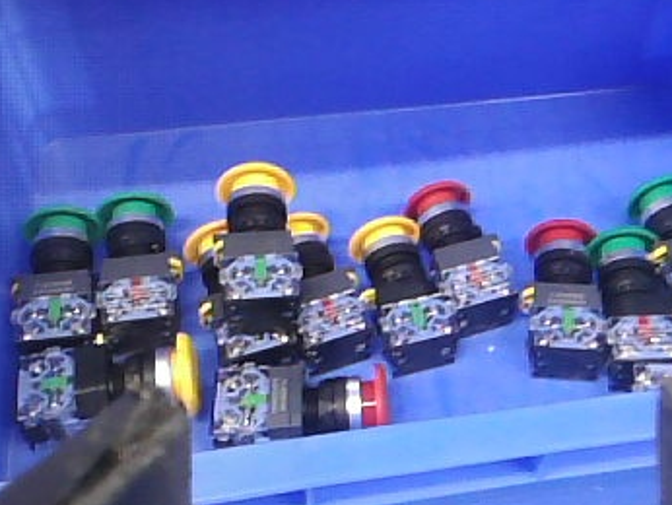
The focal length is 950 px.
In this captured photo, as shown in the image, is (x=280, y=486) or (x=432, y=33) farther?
(x=432, y=33)

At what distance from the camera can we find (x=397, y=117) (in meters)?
0.574

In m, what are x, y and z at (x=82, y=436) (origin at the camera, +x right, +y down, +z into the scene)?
(-0.025, 0.018, 0.100)

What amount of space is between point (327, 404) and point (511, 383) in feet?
0.313

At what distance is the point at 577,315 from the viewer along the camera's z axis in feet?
1.469

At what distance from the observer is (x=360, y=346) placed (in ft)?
1.499

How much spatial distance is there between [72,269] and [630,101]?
0.343 meters

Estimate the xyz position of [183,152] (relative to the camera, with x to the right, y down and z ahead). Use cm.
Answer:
(-8.7, -5.7, 55.6)

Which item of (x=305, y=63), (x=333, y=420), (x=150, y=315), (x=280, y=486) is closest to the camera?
(x=280, y=486)

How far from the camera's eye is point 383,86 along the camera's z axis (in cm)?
56.1

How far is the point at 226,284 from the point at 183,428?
0.318 meters

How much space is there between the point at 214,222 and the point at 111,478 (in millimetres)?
390

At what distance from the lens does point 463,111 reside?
57.7 centimetres

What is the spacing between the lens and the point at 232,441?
0.418 metres

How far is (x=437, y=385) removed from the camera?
45.9cm

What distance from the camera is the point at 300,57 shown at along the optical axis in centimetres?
53.7

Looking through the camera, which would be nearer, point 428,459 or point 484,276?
point 428,459

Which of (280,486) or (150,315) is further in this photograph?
(150,315)

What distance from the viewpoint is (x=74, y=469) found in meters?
0.092

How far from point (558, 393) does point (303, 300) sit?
13.0 centimetres

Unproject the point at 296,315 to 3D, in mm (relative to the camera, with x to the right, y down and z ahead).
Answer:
(-18, 29, 443)

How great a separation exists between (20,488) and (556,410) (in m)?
0.204

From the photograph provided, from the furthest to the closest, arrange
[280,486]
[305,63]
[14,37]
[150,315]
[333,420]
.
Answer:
1. [305,63]
2. [14,37]
3. [150,315]
4. [333,420]
5. [280,486]
